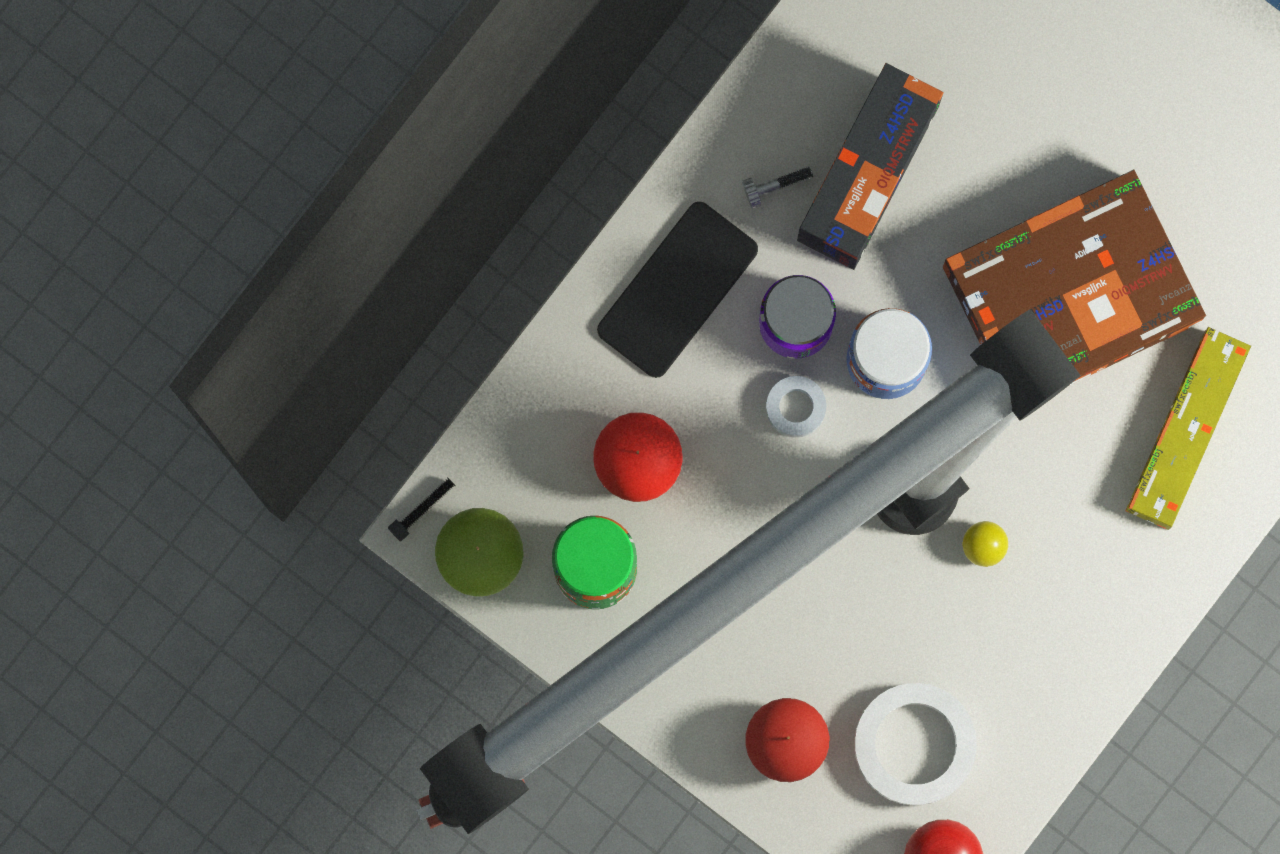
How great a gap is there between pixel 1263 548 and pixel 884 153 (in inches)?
39.26

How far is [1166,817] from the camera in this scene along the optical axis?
572.7cm

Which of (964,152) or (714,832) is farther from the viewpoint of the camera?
(714,832)

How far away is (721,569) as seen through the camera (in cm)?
437.8

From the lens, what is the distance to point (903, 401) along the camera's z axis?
16.455ft

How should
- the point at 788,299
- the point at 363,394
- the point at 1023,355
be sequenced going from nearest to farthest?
the point at 1023,355 → the point at 788,299 → the point at 363,394

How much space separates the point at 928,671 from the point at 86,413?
1195 mm

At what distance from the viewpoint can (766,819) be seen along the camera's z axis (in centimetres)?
497.5

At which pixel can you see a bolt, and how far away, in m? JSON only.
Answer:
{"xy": [413, 516], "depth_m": 4.992}

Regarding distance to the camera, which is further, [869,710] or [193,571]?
[193,571]

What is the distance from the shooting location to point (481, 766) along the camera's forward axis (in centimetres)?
439.3

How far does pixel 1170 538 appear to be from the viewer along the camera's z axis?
196.91 inches

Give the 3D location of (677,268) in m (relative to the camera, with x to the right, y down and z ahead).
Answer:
(0.035, -0.149, 5.021)

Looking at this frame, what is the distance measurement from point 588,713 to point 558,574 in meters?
0.492

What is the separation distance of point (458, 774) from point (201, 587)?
1405mm

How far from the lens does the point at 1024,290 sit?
4.965 m

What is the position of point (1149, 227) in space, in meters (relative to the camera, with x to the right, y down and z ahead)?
(0.474, -0.186, 4.971)

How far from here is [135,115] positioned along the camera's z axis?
5808 millimetres
